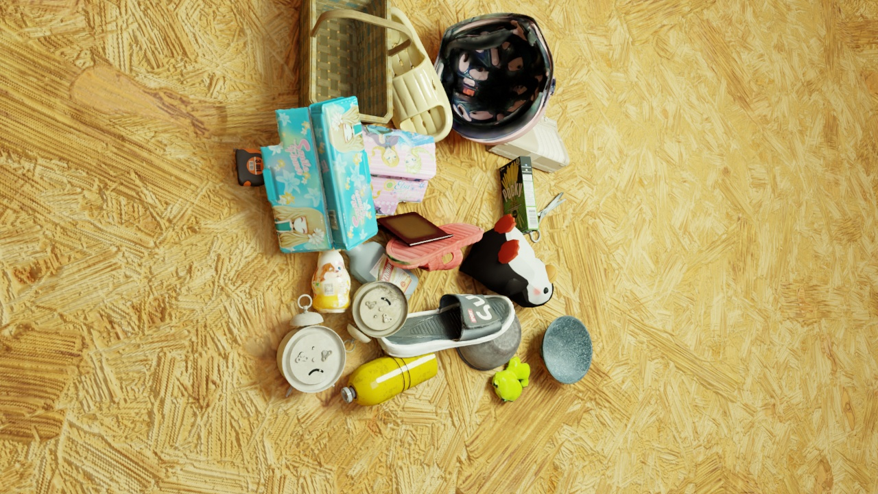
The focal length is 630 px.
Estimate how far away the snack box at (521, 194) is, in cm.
125.9
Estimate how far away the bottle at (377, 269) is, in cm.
108.7
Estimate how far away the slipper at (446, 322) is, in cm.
110.1
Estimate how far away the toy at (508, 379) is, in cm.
122.5
